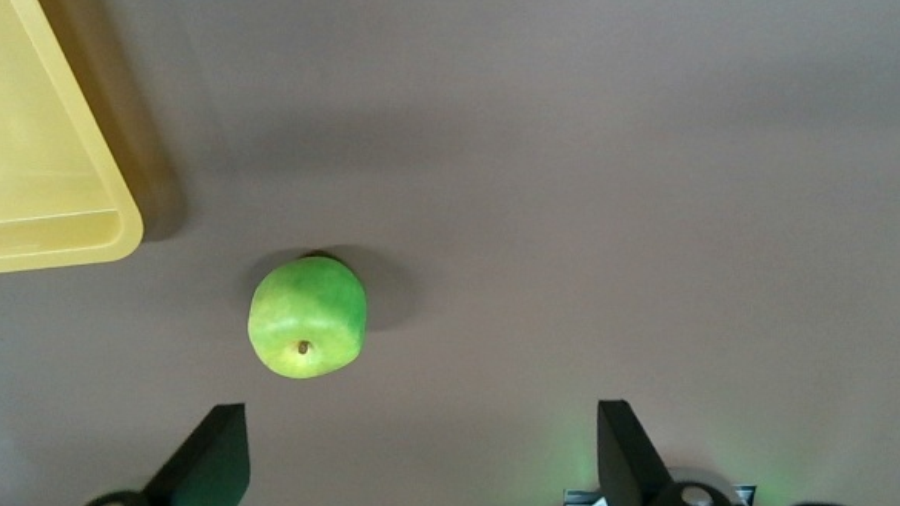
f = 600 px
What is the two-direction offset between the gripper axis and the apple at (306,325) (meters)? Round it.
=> Left 0.09 m; down 0.05 m
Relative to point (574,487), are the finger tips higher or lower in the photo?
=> Higher
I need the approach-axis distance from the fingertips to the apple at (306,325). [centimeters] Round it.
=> Approximately 21 cm
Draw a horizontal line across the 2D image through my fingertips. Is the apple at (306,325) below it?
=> No
